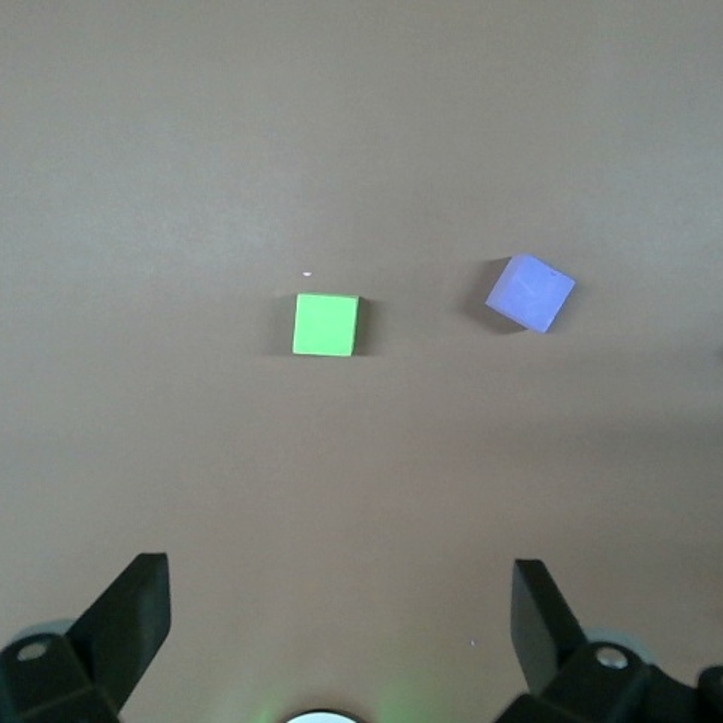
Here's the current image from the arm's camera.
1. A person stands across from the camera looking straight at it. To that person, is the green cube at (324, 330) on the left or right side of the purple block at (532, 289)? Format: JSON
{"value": "right"}
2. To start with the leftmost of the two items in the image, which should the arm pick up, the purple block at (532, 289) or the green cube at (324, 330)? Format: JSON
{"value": "the green cube"}
